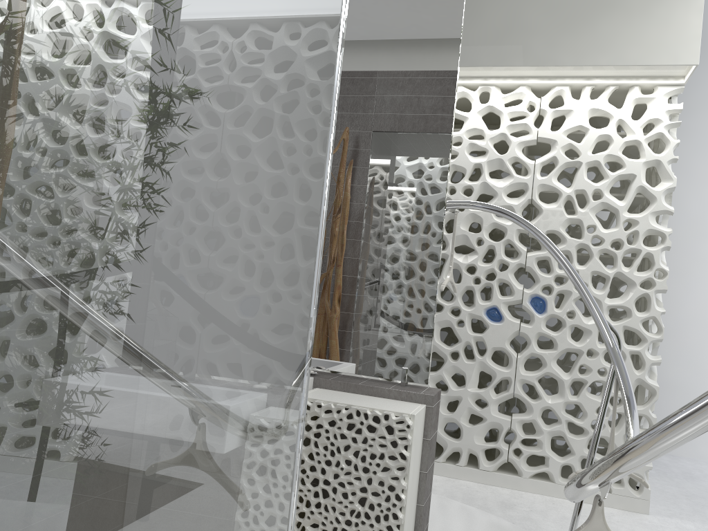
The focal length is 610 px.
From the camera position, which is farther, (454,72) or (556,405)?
(556,405)

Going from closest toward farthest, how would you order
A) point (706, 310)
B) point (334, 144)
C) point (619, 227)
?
1. point (334, 144)
2. point (619, 227)
3. point (706, 310)

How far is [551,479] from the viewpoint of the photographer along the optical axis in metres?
4.61

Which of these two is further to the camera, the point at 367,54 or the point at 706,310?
the point at 706,310

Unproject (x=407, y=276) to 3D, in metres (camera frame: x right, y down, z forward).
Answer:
(0.24, 0.05, 2.69)

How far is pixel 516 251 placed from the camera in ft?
16.5

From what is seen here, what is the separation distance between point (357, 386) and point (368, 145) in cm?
107

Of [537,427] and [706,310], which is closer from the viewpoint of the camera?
[537,427]

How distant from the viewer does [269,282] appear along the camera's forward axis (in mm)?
881

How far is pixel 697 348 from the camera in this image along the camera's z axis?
637 centimetres

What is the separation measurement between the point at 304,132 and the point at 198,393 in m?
0.44

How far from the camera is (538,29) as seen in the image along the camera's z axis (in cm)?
441

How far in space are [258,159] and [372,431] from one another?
1.95 m

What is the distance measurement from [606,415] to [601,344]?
515mm

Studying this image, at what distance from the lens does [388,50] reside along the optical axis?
2779 mm

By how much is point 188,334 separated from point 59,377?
0.19m

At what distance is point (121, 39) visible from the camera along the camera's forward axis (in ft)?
1.77

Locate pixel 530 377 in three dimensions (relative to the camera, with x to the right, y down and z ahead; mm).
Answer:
(1342, 848, 4659)

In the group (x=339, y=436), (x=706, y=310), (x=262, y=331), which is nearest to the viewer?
(x=262, y=331)

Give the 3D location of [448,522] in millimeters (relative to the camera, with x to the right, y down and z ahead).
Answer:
(528, 1436, 3428)

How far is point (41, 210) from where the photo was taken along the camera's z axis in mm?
471

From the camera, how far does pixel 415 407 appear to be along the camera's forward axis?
242 cm

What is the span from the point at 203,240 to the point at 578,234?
549cm
